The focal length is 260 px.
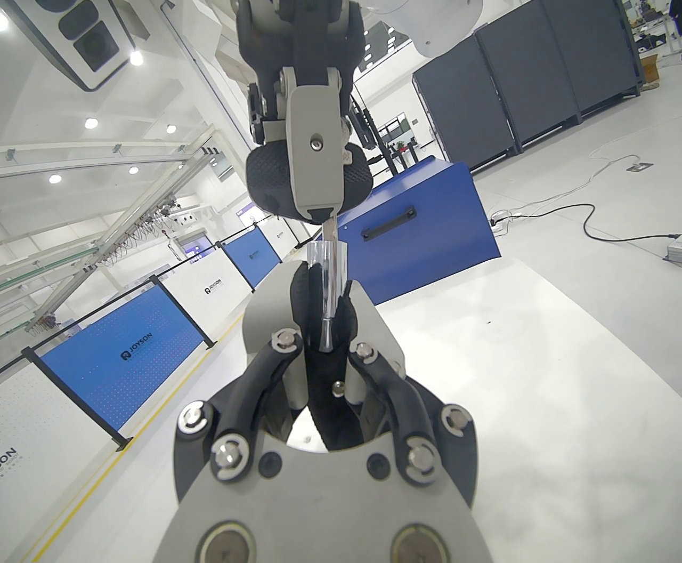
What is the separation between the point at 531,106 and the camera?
9.998ft

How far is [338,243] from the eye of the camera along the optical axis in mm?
118

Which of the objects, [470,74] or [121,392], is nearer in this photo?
[121,392]

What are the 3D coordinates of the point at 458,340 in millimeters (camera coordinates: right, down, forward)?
(215, 89, 411)

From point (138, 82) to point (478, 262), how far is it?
5512 mm

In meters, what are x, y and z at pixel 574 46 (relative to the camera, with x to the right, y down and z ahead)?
(2.906, -2.813, 2.561)

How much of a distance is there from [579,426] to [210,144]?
634.2 cm

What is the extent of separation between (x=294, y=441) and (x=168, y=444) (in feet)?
7.015

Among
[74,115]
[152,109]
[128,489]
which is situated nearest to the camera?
[128,489]

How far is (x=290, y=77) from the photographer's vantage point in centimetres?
9.6

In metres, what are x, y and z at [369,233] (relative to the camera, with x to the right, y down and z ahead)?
(0.109, -0.135, 0.646)

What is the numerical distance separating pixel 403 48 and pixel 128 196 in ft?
20.057

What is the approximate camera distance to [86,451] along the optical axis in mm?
2264

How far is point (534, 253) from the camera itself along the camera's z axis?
4.911 ft

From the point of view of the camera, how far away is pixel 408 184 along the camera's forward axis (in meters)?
0.702

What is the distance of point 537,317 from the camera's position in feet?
1.186

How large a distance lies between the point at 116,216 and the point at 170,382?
454.3 centimetres

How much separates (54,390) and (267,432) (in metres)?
3.460

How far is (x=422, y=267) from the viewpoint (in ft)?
2.170

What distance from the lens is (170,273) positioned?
3513 mm

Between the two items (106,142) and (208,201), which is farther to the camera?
(208,201)

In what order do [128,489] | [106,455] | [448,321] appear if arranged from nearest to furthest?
[448,321]
[128,489]
[106,455]

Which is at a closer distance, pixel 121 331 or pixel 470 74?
pixel 121 331
